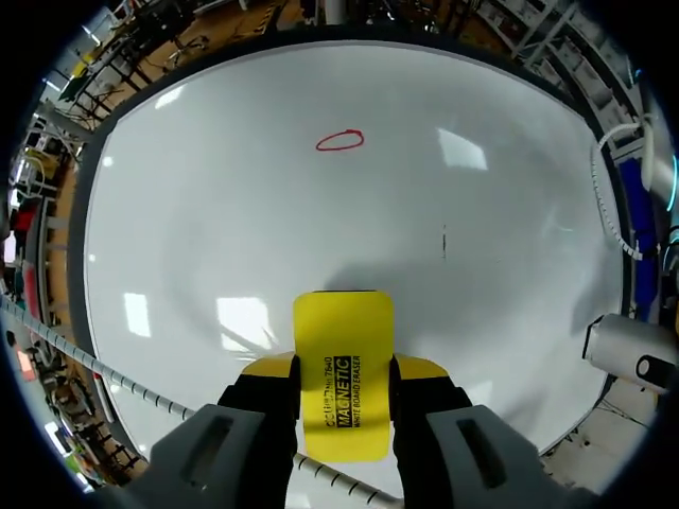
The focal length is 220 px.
Question: how much further is the spot at pixel 273,172 than the eraser at 342,366 from the cam
In millimetres, please. Number only.
Answer: 60

Question: How much distance separates the camera from the spot at pixel 303,262 in millimetres? Number only.
Answer: 151

Question: From the camera, how far is the spot at pixel 362,253 in millimetres? Number only.
Answer: 152

Question: If I drew a straight line from the spot at pixel 273,172 to the eraser at 342,366, how long would it be in millimetres? Number only.
Answer: 140

Question: how far away is the spot at pixel 340,252 from the camera in this shot
In millimetres, please. Number only.
Answer: 152

